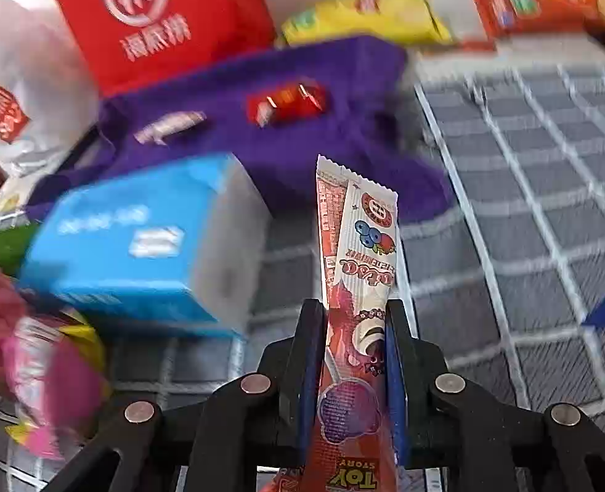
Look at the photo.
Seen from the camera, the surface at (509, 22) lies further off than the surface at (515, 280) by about 153 millimeters.
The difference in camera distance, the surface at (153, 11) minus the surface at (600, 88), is 121 millimeters.
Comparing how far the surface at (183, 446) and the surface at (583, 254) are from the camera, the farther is the surface at (583, 254).
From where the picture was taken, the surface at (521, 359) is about 133 millimeters away.
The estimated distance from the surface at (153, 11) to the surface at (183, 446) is 427 millimeters.
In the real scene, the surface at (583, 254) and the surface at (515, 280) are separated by 40 millimeters, point to point.
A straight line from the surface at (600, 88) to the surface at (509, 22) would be 146 millimeters long.
